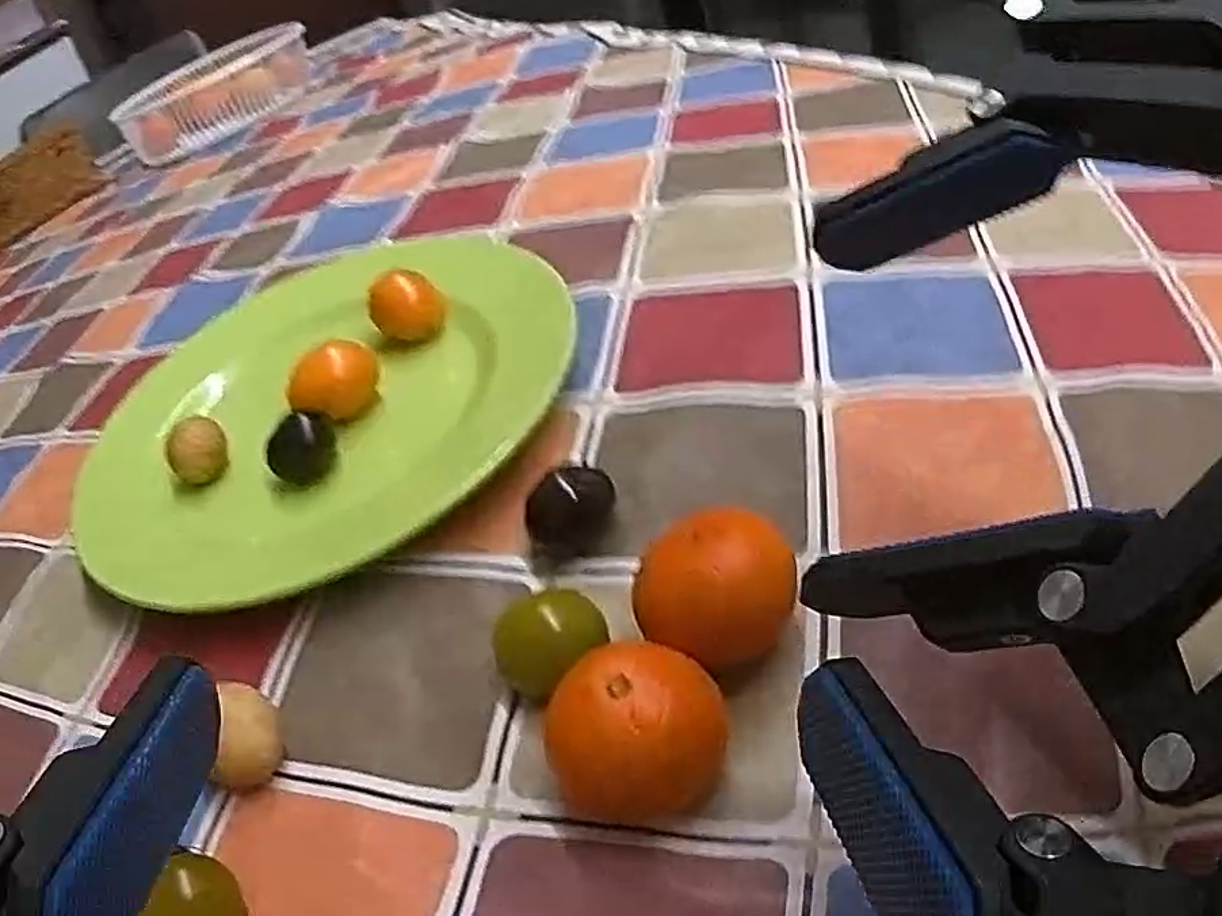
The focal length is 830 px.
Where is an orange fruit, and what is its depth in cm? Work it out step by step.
Position in the image: (332, 381)
Edges: (294, 367), (376, 389)
Size in pixels = √((376 − 294)² + (389 − 367)²) = 85 px
Actual size ≈ 3.3 cm
Depth = focal length × actual size / size in pixels = 830 × 3.3 / 85 = 32.2 cm
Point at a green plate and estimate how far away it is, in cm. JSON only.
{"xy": [197, 558], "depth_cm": 27.4}
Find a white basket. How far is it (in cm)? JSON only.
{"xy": [249, 75], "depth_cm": 84.2}
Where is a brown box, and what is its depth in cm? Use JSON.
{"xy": [39, 179], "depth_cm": 88.1}
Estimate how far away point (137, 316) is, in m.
0.509
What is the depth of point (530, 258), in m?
0.346
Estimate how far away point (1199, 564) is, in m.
0.074
